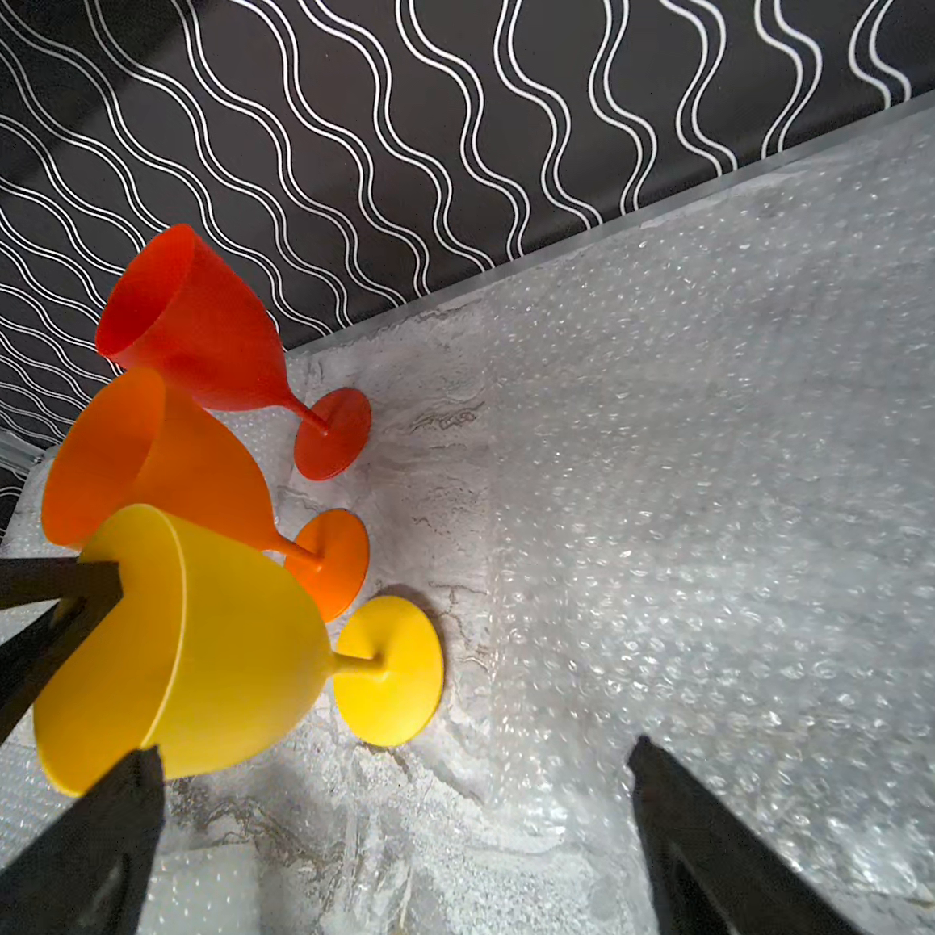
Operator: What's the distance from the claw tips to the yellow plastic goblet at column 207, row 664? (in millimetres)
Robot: Approx. 109 mm.
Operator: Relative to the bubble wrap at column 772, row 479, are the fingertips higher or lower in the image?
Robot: Lower.
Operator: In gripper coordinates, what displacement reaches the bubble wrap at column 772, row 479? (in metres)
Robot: Right: 0.164 m, then down: 0.022 m, then forward: 0.159 m.
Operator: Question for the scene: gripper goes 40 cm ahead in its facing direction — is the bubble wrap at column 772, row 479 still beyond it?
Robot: No.
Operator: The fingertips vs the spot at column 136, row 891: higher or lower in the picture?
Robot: Higher.
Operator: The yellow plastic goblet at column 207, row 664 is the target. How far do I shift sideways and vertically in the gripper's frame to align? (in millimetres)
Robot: Left: 68 mm, then down: 45 mm.
